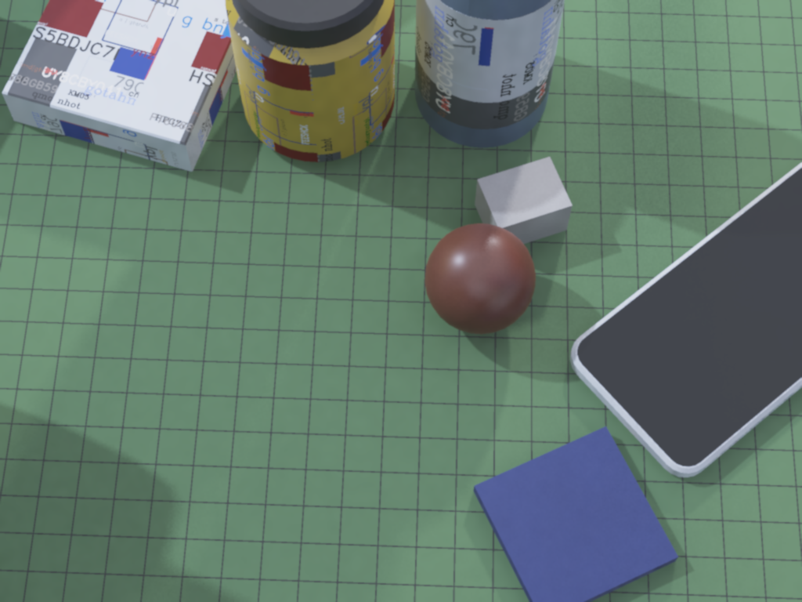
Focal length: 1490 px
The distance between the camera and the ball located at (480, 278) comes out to 554 mm.
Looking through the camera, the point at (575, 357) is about 576 mm away.
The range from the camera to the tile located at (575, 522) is 550 mm.
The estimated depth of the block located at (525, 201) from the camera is 590 mm.
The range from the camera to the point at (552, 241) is 606 mm.
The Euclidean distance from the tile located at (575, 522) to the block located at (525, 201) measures 129 mm.
